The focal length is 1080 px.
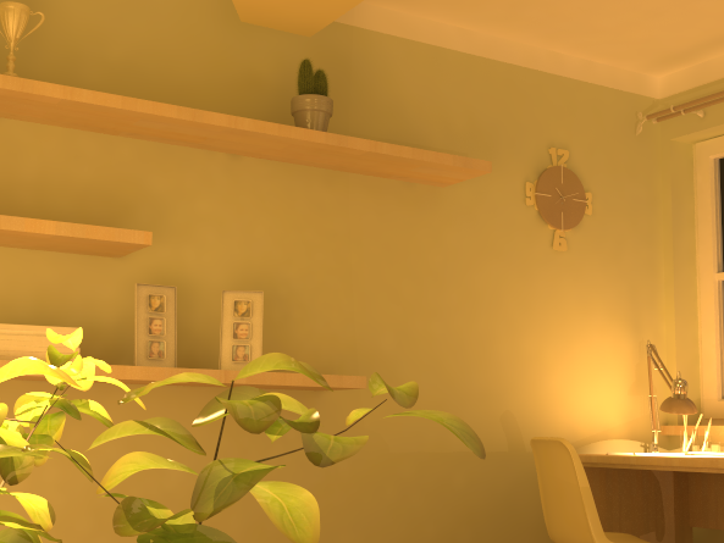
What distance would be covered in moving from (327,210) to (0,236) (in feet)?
3.99

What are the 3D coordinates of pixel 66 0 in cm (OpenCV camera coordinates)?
(-95, -87, 349)

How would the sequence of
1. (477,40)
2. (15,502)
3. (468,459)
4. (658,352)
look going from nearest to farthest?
(15,502), (468,459), (477,40), (658,352)

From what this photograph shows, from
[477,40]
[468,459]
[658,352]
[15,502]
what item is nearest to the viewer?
[15,502]

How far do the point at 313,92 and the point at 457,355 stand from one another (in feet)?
3.79

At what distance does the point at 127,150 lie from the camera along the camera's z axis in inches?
139

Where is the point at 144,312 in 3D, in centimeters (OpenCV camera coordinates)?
(-67, 13, 334)

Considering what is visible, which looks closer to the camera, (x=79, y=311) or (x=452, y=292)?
(x=79, y=311)

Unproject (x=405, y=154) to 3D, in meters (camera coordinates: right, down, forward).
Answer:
(0.15, -0.41, 3.75)

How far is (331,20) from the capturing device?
362 cm

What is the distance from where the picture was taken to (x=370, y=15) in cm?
411

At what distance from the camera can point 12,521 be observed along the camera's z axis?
85 centimetres

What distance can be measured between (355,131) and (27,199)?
1.24 metres

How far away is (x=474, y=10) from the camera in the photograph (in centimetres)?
415

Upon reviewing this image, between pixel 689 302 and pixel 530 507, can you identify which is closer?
pixel 530 507

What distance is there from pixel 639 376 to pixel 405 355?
1197 millimetres

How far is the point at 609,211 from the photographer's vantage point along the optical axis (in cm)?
464

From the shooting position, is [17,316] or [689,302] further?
[689,302]

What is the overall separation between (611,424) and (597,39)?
159cm

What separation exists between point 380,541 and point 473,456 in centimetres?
51

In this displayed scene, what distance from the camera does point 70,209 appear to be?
3.41m

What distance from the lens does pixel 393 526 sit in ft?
12.8

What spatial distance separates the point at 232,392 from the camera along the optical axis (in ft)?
2.31
